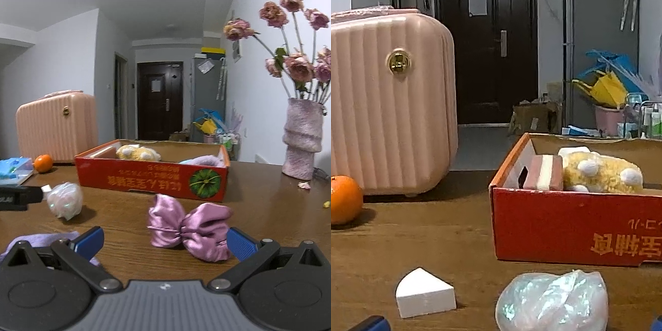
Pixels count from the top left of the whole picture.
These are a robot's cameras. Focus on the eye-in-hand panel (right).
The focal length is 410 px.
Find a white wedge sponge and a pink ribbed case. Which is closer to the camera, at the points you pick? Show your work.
White wedge sponge: pixel (424, 294), depth ≈ 29.5 cm
Pink ribbed case: pixel (345, 105), depth ≈ 46.2 cm
Compare the depths: 29.5 < 46.2
Closer to the camera: white wedge sponge
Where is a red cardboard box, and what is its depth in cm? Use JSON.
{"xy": [661, 234], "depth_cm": 34.1}
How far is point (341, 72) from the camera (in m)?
0.445
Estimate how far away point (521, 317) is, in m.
0.232
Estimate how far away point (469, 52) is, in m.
4.483
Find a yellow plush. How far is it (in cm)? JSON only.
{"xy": [601, 171], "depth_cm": 44.6}
